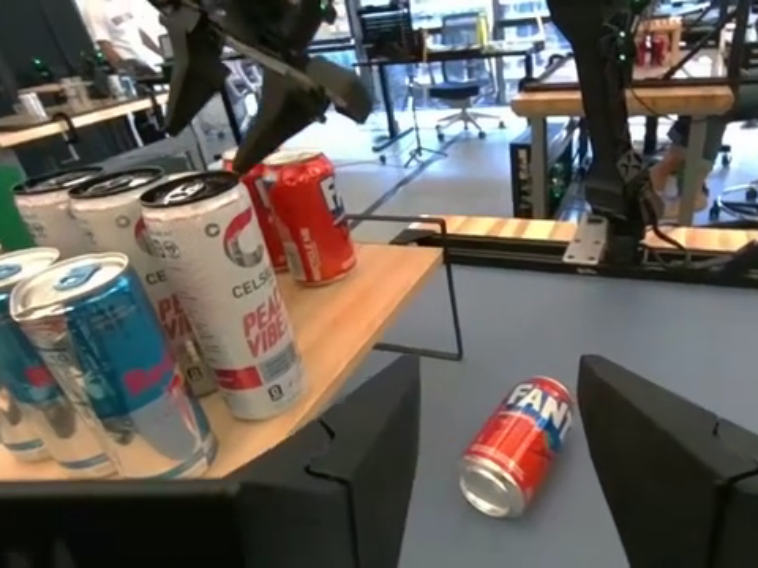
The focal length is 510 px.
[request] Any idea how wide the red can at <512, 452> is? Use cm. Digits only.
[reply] 6.1
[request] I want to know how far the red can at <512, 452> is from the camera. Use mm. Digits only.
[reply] 399
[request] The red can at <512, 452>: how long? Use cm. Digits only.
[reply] 12.7
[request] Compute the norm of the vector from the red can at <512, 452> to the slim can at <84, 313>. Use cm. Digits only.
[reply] 29.7
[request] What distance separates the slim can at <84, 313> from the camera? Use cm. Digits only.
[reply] 22.5
